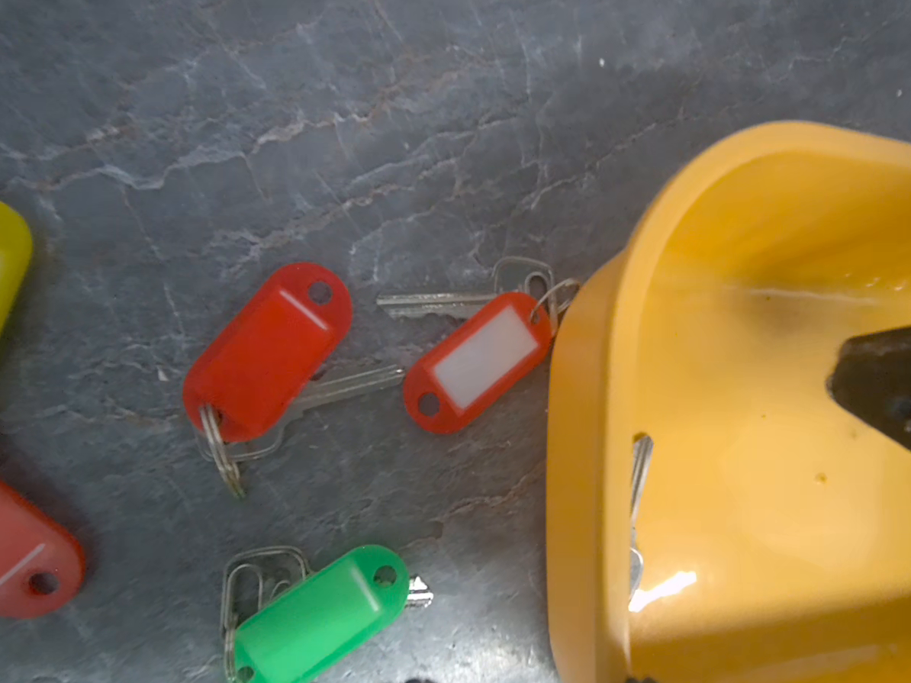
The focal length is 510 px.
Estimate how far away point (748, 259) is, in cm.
16.7
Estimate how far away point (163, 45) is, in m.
0.124
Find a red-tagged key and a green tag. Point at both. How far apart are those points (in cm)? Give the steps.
Red-tagged key: pixel (467, 372), depth ≈ 14.9 cm
Green tag: pixel (345, 604), depth ≈ 13.7 cm
Difference in the image plane ≈ 6.6 cm
Depth difference = 14.9 - 13.7 = 1.2 cm
Straight-line distance = √(difference in the image plane² + depth difference²) = √(6.6² + 1.2²) = 6.7 cm
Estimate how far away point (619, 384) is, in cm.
9.5
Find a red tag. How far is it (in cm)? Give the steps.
Position in the image: (284, 333)
Edges: (218, 412), (336, 277)
Apparent size = √((336 - 218)² + (412 - 277)²) = 179 px
Actual size ≈ 4.3 cm
Distance = focal length × actual size / apparent size = 510 × 4.3 / 179 = 12.3 cm
